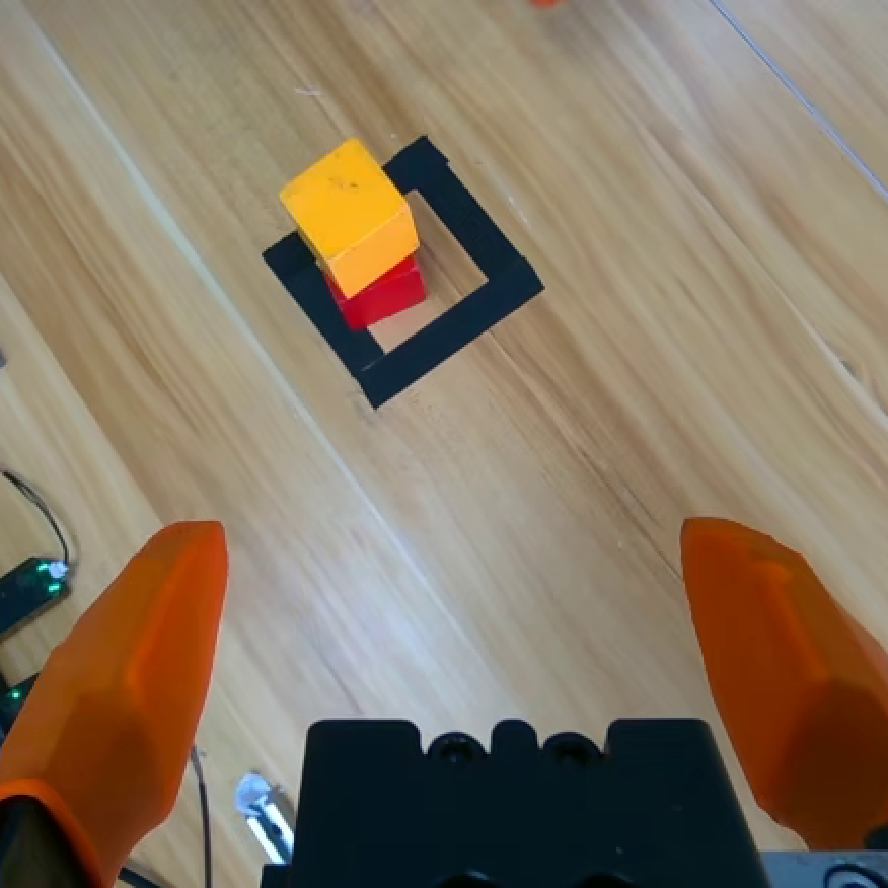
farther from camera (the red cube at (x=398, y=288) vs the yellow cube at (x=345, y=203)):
the red cube
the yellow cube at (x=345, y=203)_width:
0.04 m
